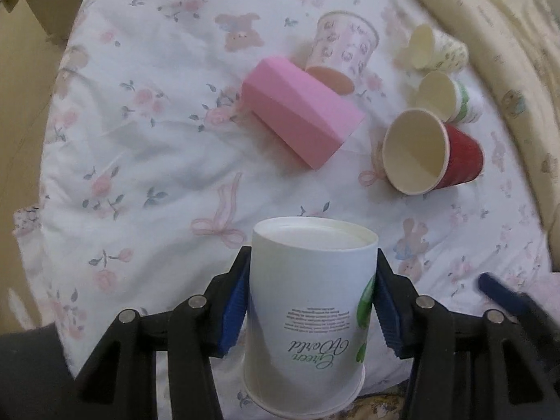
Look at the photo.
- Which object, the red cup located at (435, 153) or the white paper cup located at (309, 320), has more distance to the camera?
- The red cup sits farther back.
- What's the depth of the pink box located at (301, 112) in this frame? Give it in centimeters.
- Looks like 18.3 cm.
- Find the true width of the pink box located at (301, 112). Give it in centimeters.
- Just about 5.7 cm.
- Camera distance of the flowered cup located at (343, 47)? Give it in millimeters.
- Approximately 202 mm.
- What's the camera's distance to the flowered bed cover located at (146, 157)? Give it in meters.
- It's about 0.181 m away.
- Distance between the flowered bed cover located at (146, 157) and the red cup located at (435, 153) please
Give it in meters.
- roughly 0.259 m
